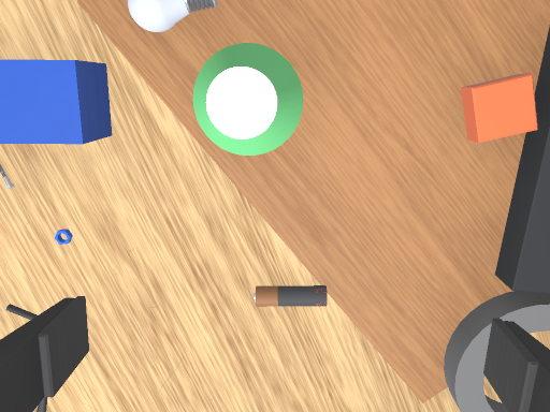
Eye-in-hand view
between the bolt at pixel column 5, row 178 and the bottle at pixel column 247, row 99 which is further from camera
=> The bolt.
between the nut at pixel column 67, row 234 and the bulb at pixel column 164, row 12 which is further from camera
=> The nut.
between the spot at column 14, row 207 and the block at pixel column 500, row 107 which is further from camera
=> The spot at column 14, row 207.
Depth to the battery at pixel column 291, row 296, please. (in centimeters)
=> 32.7 cm.
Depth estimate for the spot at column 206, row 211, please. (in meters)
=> 0.327 m.
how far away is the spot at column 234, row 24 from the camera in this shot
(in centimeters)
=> 29.6 cm.
